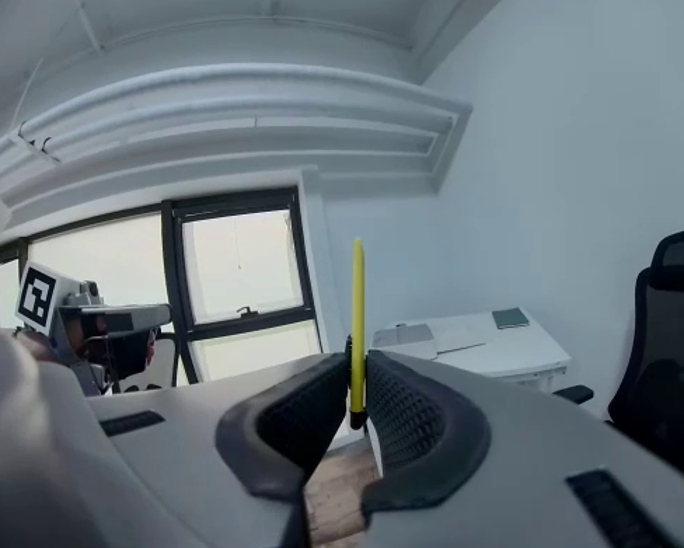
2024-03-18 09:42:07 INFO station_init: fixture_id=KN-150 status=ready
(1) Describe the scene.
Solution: A gripper with dark textured fingers holds a thin yellow stick upright in a white-walled room. Behind it are dark-framed windows, a white desk with a few flat items on it, and a black office chair on the right. On the left is another device with a black-and-white square marker.
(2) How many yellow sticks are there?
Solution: One
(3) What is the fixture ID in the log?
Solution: KN-150
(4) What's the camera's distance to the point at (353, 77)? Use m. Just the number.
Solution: 0.72
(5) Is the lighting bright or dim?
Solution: The lighting is soft and fairly dim, with brighter daylight coming through the windows.
